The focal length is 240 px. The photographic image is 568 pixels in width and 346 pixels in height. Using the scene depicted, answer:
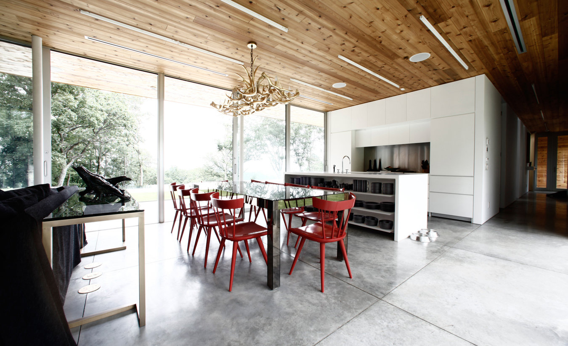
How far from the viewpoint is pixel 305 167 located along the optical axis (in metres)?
6.99

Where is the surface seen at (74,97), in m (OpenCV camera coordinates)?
(-3.36, -1.21, 3.77)

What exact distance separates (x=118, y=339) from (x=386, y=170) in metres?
6.28

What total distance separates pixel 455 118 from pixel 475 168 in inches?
42.2

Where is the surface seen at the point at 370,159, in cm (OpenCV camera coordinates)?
(257, -39, 700)

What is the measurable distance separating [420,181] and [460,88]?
246 centimetres

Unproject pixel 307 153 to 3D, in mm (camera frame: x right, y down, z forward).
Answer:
(700, -580, 7043)

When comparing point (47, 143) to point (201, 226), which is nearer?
point (201, 226)

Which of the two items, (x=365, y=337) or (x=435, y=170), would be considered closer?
(x=365, y=337)

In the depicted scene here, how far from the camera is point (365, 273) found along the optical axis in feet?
7.75

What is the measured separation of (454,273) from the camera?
235cm

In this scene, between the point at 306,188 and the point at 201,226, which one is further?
the point at 306,188

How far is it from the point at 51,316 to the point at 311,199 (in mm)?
1894

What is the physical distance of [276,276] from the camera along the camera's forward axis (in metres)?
2.06

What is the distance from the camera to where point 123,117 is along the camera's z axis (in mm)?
4207

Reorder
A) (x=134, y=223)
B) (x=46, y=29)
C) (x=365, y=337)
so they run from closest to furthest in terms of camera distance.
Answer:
(x=365, y=337) < (x=46, y=29) < (x=134, y=223)

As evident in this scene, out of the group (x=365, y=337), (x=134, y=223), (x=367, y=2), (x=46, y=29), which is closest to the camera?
(x=365, y=337)

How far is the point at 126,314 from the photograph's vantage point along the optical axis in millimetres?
1708

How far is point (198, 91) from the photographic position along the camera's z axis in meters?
5.18

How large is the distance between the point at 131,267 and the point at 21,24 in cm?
333

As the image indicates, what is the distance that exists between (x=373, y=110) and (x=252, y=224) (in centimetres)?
510

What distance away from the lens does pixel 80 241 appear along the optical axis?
2908 mm

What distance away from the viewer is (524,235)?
12.1 feet
